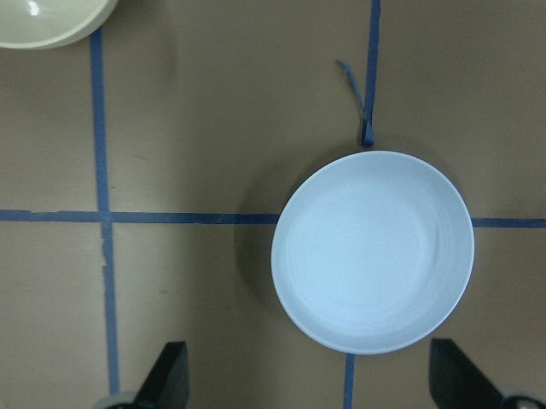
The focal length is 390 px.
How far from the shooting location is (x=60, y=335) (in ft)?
1.55

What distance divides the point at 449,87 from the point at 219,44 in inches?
10.03

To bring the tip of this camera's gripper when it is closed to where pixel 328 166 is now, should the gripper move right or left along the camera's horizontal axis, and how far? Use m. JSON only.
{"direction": "right", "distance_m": 0.042}

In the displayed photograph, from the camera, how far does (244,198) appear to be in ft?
1.48

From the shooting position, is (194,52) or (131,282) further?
(131,282)

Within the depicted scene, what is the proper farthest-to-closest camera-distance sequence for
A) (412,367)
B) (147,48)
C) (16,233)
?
1. (412,367)
2. (16,233)
3. (147,48)

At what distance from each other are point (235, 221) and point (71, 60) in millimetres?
248

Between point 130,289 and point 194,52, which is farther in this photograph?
point 130,289

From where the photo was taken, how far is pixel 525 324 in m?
0.48

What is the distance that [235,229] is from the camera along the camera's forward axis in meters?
0.45

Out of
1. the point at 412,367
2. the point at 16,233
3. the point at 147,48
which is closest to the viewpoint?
the point at 147,48

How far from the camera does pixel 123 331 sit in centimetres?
47.2

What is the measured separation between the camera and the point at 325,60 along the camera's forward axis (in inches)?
16.84

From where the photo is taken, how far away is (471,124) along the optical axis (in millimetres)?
442

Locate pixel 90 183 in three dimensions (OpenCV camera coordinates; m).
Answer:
(-0.209, -0.023, 0.443)

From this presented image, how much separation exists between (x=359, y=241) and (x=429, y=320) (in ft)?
0.38

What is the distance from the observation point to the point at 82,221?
1.465ft

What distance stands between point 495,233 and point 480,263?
39 millimetres

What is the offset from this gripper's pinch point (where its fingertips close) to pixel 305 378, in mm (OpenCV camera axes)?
(24, 158, 326)

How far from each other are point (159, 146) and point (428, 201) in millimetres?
302

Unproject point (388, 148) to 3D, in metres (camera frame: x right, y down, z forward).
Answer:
(0.125, -0.062, 0.441)

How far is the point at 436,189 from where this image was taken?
0.42 meters

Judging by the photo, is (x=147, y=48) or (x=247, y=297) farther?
(x=247, y=297)

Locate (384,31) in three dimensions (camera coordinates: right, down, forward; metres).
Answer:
(0.116, -0.185, 0.424)

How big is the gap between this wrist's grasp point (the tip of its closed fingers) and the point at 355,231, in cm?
29.7

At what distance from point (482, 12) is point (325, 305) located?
1.192 feet

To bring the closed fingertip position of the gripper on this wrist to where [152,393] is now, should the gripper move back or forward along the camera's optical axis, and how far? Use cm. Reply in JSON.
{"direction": "back", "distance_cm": 4.7}
